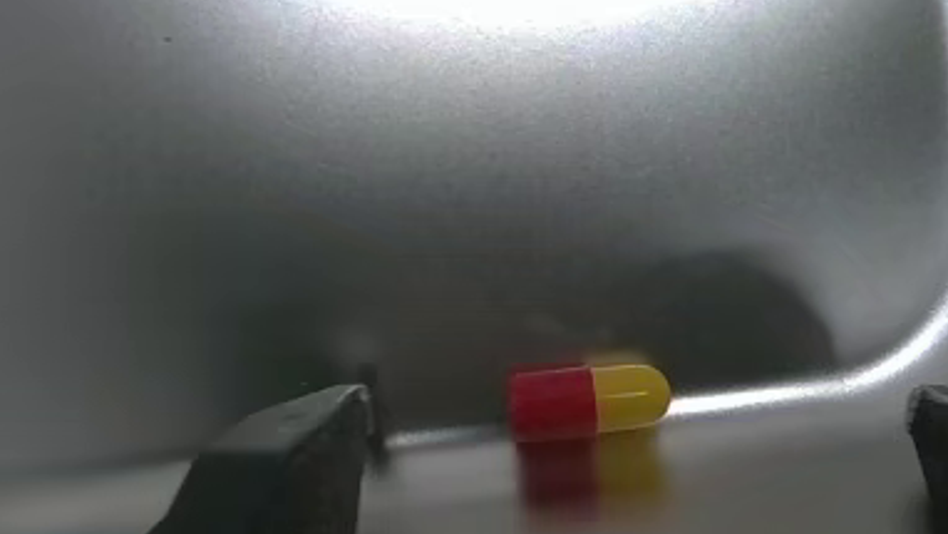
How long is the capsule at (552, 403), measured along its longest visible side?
about 18 mm

